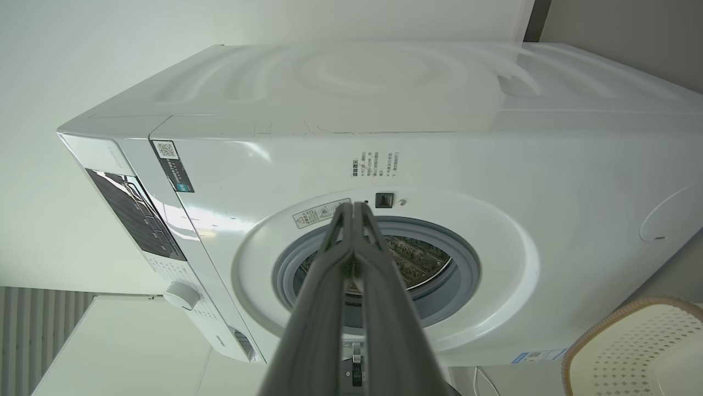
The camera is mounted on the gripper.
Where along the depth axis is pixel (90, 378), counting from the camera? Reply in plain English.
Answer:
That's 1127 mm.
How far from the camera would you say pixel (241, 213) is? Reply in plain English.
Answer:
331 mm, roughly.
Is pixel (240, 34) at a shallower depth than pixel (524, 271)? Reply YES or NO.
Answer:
NO
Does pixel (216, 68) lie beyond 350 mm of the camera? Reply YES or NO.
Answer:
YES
